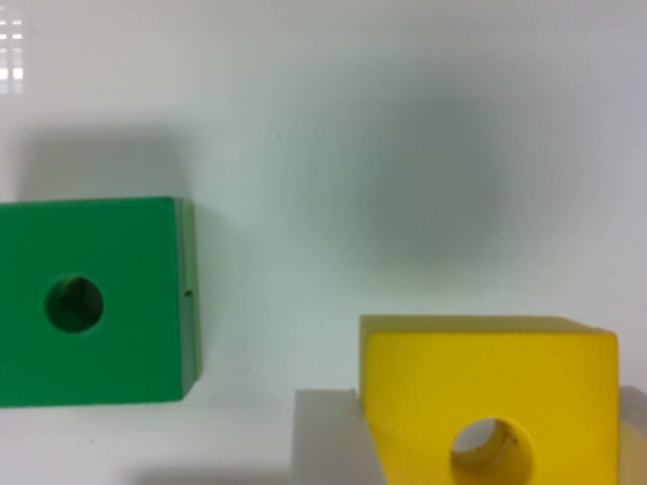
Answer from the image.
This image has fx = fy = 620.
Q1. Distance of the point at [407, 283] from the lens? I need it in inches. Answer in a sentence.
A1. Along the camera's viewing axis, the point at [407, 283] is 8.3 in out.

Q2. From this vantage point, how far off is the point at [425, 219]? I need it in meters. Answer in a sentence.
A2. The estimated depth of the point at [425, 219] from the camera is 0.209 m.

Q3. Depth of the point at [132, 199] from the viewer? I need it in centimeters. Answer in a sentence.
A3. From where the picture was taken, the point at [132, 199] is about 18.1 cm away.

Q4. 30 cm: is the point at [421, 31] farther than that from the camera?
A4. no

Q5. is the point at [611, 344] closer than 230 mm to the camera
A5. yes

